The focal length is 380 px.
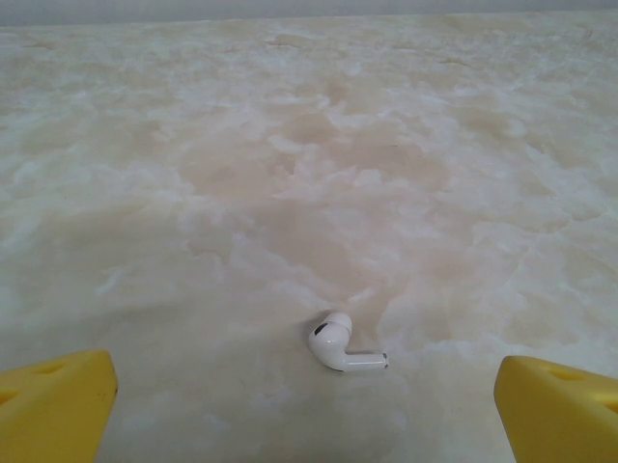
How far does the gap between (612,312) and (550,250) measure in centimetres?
4.0

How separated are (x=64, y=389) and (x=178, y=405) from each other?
0.249ft

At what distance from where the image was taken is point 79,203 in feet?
0.690

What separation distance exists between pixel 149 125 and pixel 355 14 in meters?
0.278

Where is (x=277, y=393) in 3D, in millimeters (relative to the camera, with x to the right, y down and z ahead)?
(-10, 62, 149)

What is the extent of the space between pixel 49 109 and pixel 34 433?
0.270 m

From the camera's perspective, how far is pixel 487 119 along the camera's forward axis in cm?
28.8

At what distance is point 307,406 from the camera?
0.481 ft

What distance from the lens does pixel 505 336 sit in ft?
0.557

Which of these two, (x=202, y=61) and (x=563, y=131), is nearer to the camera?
(x=563, y=131)

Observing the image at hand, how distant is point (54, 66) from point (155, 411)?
303 mm

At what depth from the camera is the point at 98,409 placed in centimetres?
8.8

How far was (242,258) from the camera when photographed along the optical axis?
0.627 ft

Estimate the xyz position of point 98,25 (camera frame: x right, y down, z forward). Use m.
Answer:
(-0.197, -0.203, 0.364)

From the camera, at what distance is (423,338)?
0.167 meters

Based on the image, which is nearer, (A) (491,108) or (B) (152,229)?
(B) (152,229)

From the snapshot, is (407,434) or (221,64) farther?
(221,64)

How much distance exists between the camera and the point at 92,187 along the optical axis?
218 mm

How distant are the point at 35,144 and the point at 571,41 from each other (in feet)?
1.641

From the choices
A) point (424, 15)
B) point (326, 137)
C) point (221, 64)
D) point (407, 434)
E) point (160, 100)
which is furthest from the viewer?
point (424, 15)

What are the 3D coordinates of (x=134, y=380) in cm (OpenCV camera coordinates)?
(-6.6, 5.8, 14.9)

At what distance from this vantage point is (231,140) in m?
0.253

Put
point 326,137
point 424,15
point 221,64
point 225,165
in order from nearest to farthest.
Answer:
point 225,165, point 326,137, point 221,64, point 424,15
